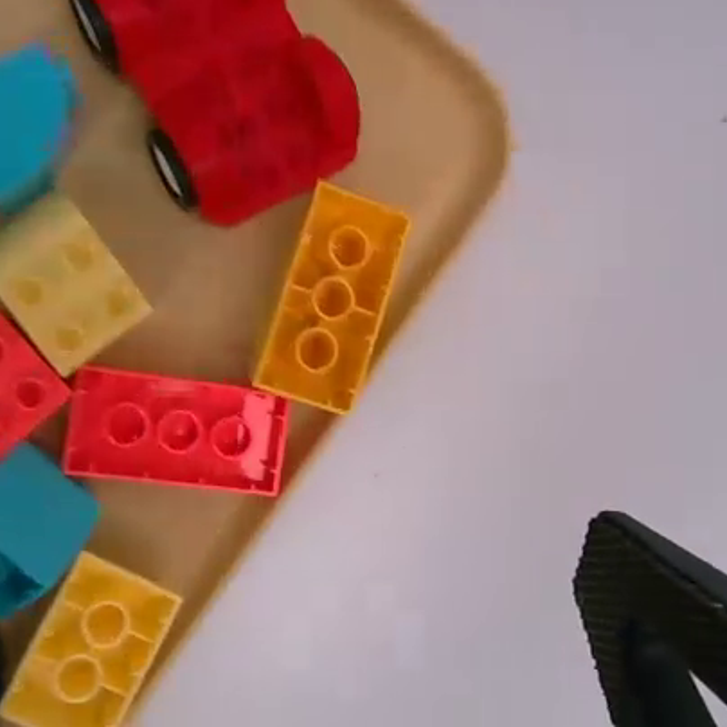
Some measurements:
**How far forward along the gripper's axis does the yellow block located at (333,299) sit relative to the gripper's fingertips?**
12.2 centimetres.

**Does the teal block located at (18,533) lie closer than 9 centimetres to the tips of the claw?**
No.

**From the tips of the fingers, how far forward along the approach axis is the yellow brick located at (45,263)?**
11.1 centimetres.

**L/R offset to the yellow block located at (333,299) from the tips?**
Right by 2.0 centimetres.

**How far should you strafe to line up with the yellow brick located at (45,263)?**
Left by 6.2 centimetres.

